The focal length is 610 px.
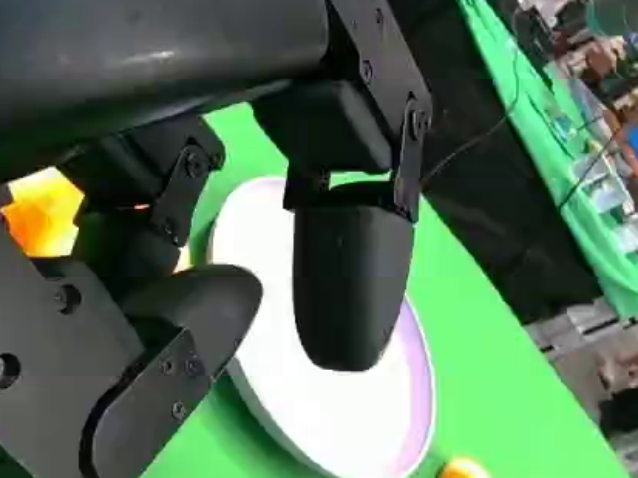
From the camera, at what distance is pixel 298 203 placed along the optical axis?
152 mm

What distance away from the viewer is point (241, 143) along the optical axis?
429mm

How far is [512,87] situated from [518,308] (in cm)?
41.7

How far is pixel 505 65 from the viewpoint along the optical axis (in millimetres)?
1033

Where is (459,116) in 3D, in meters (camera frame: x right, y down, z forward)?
(0.235, -0.205, 1.008)

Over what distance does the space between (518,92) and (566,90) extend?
1.900 ft

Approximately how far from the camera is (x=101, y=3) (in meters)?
0.07

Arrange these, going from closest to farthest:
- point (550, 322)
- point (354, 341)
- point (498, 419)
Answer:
point (354, 341) < point (498, 419) < point (550, 322)

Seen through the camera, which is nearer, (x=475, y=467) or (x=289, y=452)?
(x=289, y=452)

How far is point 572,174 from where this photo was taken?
1019mm

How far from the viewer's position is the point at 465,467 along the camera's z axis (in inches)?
15.74

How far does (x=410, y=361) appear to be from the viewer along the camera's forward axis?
41.1 centimetres

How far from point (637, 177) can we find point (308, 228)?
1.12 metres

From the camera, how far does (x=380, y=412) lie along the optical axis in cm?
38.0

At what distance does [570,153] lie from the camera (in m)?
1.10

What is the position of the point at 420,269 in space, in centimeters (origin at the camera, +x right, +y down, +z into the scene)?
(9.4, 2.8, 56.1)

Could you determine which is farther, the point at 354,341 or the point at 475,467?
the point at 475,467

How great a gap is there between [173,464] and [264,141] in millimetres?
261

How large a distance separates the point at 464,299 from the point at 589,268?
56.5cm

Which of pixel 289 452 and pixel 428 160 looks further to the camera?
pixel 428 160

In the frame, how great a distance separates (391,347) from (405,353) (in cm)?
1.0

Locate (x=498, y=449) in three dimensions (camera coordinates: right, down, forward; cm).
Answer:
(14.9, 17.5, 50.1)

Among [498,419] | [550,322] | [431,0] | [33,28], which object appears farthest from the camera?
[550,322]
